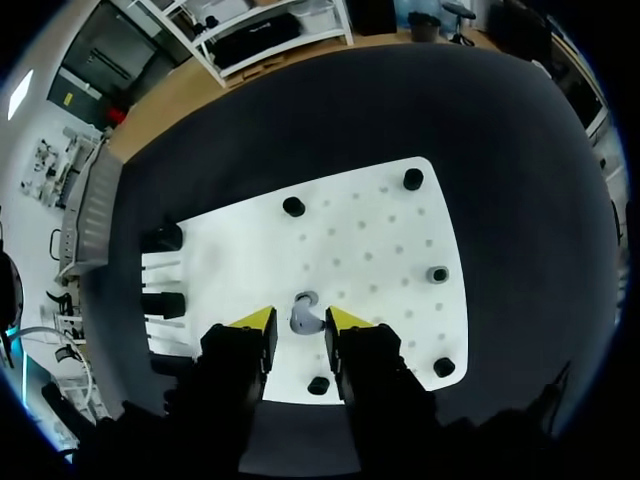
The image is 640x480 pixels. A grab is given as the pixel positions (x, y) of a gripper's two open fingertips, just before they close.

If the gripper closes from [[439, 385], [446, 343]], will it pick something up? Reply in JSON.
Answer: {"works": true}

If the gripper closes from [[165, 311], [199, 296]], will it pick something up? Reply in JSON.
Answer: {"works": false, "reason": "finger_hits_object"}

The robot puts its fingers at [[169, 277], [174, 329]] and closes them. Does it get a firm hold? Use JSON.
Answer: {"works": true}

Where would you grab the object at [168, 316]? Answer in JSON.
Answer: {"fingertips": [[166, 280], [170, 326]]}

